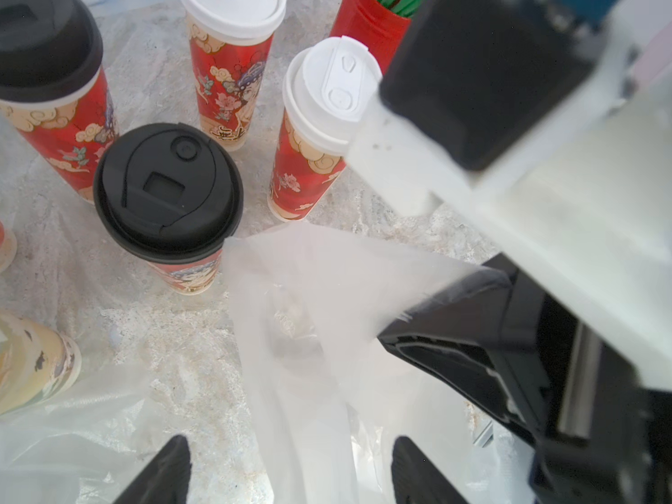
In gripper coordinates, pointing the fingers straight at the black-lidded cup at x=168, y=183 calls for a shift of 7.6 centimeters to the left and 5.2 centimeters up.
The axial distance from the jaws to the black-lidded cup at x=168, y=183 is 12.3 centimeters.
